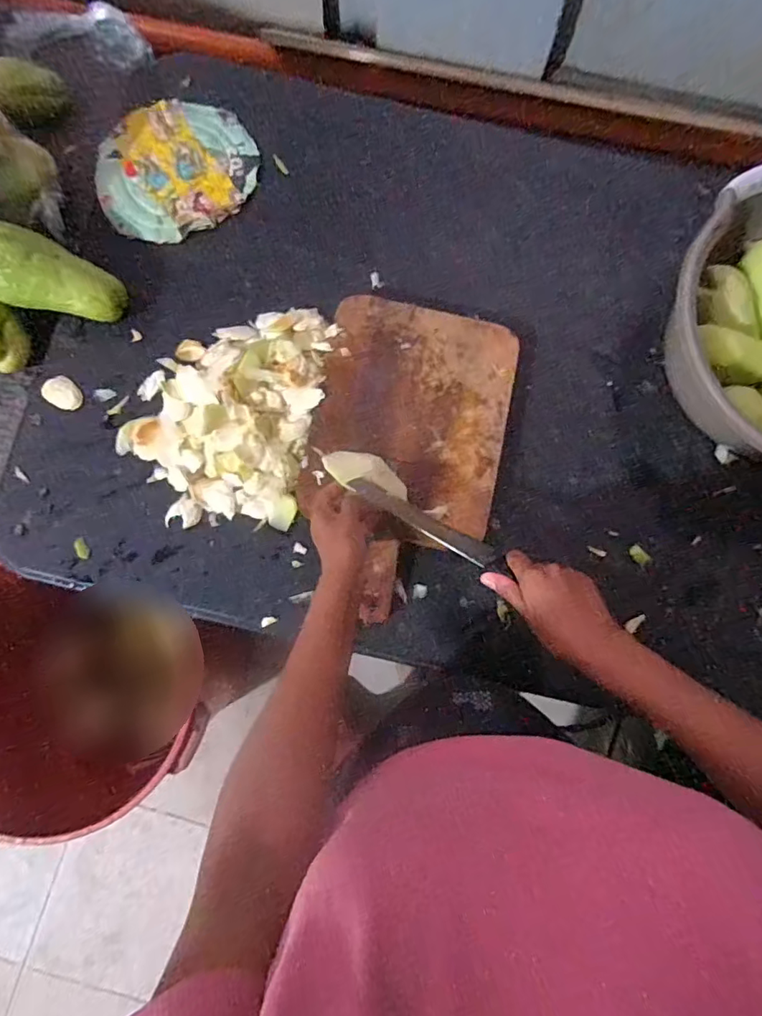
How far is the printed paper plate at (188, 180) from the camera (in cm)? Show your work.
Edges: (94, 172), (259, 172)
Physical size ≈ 22.1 cm
Apparent size = 259 - 94 = 165 px
Focal length ≈ 510 px
Distance = focal length * physical size / apparent size = 510 * 22.1 / 165 = 68.3 cm
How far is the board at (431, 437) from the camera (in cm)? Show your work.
Edges: (429, 307), (366, 624)
Physical size ≈ 40.0 cm
Apparent size = sqrt((429 - 366)^2 + (624 - 307)^2) = 323 px
Distance = focal length * physical size / apparent size = 510 * 40.0 / 323 = 63.2 cm
